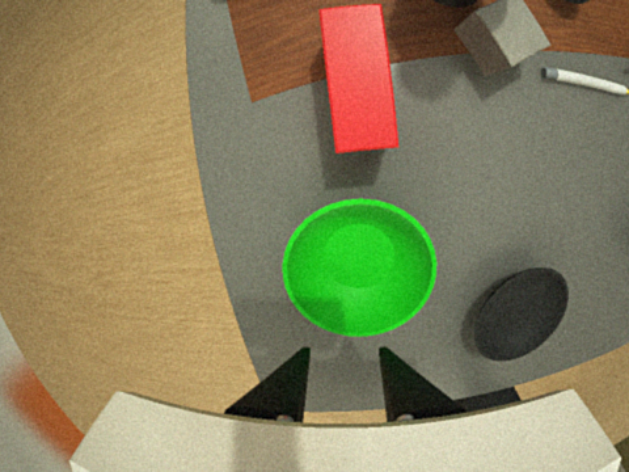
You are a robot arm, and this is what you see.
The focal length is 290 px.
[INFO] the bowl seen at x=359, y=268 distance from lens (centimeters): 20
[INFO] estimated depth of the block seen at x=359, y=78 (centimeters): 12
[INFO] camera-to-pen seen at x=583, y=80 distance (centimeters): 12
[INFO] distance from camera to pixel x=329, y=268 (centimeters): 21
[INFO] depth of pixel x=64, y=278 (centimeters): 141
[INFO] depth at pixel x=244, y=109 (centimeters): 18
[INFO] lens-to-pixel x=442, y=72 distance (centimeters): 15
